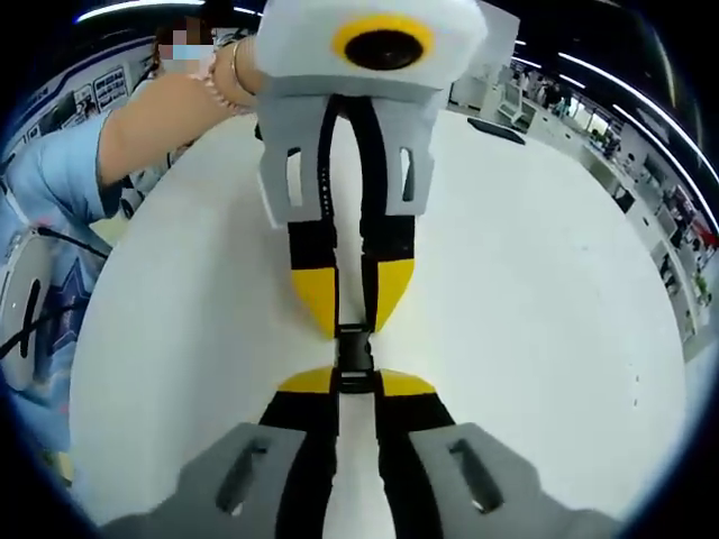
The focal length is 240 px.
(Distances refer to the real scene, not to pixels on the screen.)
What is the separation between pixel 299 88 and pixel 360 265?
0.398 ft

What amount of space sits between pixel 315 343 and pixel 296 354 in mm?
13

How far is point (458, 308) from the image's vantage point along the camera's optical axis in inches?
5.90

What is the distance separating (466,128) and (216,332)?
20.72 inches

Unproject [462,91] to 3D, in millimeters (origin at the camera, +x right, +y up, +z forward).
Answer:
(1653, 2818, 2731)

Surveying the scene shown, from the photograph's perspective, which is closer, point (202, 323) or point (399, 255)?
point (399, 255)

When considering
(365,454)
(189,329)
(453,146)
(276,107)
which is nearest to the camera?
(276,107)

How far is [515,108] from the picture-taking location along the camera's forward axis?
1830mm

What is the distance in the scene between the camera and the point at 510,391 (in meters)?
0.114

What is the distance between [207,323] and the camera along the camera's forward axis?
130 millimetres

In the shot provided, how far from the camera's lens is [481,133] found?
39.0cm

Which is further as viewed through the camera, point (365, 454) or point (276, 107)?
point (365, 454)

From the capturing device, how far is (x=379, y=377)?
93mm

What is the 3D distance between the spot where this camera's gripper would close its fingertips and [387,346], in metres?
0.012

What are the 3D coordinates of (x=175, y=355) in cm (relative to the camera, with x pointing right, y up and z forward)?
(-11.9, -5.7, 11.3)

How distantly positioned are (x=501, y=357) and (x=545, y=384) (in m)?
0.048

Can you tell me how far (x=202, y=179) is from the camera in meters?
0.228

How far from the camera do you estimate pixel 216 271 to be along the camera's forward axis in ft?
0.505

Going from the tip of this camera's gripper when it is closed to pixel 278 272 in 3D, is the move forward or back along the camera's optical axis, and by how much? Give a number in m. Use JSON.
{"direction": "forward", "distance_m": 0.030}

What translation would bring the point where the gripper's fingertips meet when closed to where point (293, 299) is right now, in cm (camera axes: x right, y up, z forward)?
(-5.3, 3.5, 1.9)

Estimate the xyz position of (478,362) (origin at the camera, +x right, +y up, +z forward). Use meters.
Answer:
(0.075, -0.059, 0.127)

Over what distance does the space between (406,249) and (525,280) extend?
137mm

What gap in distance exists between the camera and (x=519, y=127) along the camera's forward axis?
6.341ft

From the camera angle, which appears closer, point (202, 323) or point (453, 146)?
point (202, 323)

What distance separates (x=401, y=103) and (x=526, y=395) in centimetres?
18.1

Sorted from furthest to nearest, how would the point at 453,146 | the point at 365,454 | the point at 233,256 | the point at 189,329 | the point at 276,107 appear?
the point at 453,146 → the point at 233,256 → the point at 189,329 → the point at 365,454 → the point at 276,107

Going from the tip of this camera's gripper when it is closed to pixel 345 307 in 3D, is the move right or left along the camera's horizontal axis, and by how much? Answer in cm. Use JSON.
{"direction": "left", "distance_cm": 1.9}
